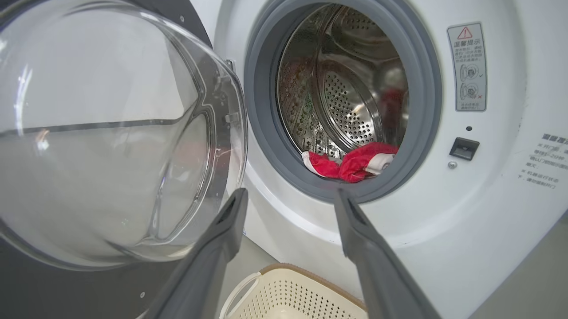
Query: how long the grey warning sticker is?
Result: Approx. 0.083m
